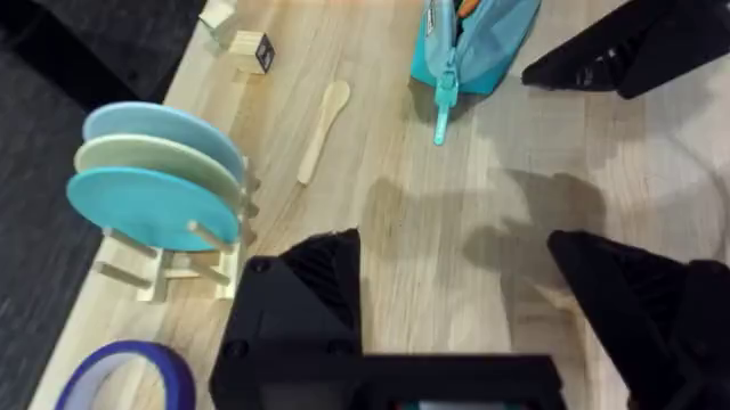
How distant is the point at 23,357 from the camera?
1289 mm

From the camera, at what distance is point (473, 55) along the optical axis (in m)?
0.330

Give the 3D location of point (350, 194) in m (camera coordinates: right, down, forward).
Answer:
(-0.010, -0.013, 0.358)

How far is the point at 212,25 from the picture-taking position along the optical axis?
425mm

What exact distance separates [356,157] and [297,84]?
4.23 inches

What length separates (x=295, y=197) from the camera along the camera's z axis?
36.5 centimetres

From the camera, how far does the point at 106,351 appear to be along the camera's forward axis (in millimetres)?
311

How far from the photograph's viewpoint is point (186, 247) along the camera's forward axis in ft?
1.135

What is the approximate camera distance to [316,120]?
1.291 ft

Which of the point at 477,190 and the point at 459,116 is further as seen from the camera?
the point at 459,116

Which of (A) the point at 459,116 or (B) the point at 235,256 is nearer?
(B) the point at 235,256

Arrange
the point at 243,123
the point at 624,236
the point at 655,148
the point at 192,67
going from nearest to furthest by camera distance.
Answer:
the point at 624,236
the point at 655,148
the point at 243,123
the point at 192,67

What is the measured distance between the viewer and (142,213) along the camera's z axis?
302mm

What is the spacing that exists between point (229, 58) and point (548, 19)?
32.2cm

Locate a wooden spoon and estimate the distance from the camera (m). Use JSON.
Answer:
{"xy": [323, 130], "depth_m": 0.382}

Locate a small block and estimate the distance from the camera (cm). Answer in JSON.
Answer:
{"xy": [252, 48], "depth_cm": 40.3}

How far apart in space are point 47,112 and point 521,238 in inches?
78.72

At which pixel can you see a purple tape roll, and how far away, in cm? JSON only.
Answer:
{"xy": [114, 376], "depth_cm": 32.8}

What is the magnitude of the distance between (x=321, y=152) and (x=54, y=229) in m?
1.506

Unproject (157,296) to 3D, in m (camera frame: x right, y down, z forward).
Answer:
(-0.165, 0.071, 0.337)
